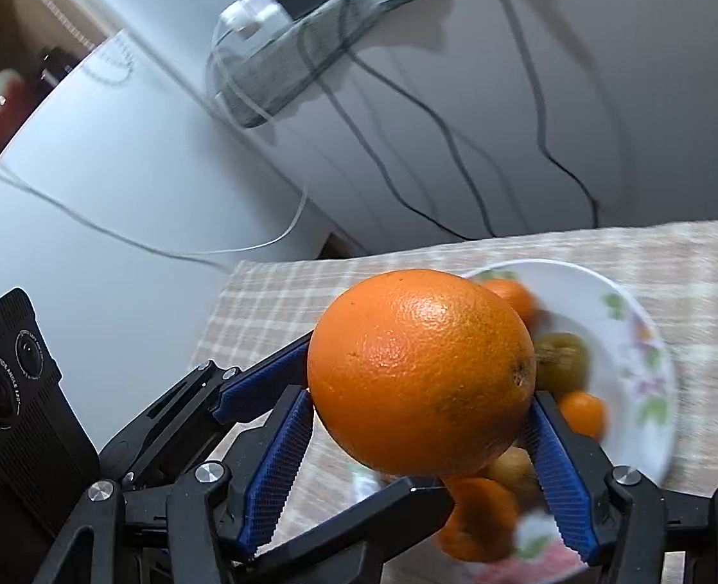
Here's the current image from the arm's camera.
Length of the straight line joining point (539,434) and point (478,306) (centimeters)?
Approximately 3.9 cm.

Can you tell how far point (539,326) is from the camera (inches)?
About 8.0 in.

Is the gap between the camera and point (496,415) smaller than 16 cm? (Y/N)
Y.

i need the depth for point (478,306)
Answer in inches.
It's 3.9 in away.

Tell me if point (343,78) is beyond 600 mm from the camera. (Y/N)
N.

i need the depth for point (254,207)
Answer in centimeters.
Roughly 60.8 cm from the viewpoint.

